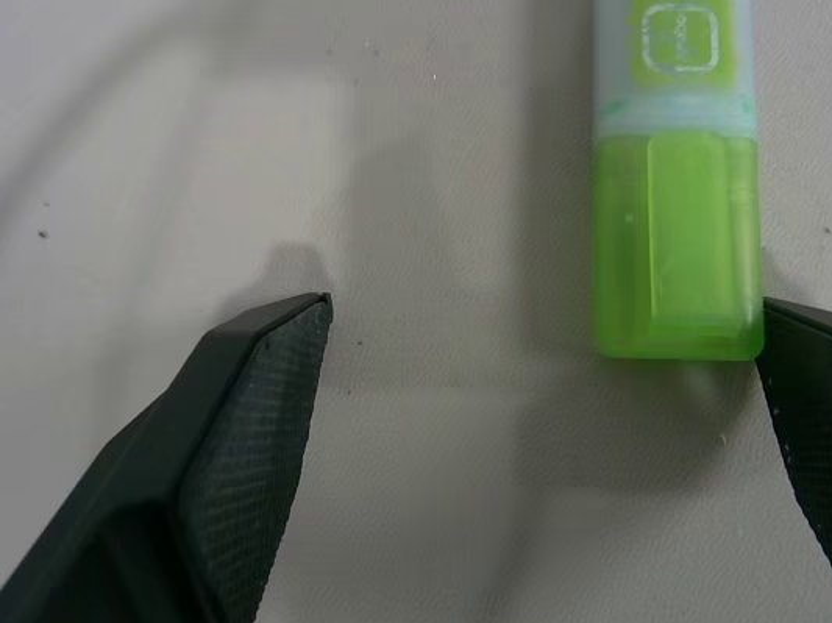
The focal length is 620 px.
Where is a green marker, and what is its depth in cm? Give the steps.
Pixel: (678, 263)
Opposite edges: (597, 124), (756, 124)
Size in pixels = 756 − 597 = 159 px
Physical size ≈ 2.4 cm
Depth = focal length × physical size ÷ size in pixels = 620 × 2.4 ÷ 159 = 9.4 cm
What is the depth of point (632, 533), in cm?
9.6
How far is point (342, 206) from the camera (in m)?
0.11
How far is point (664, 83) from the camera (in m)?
0.09
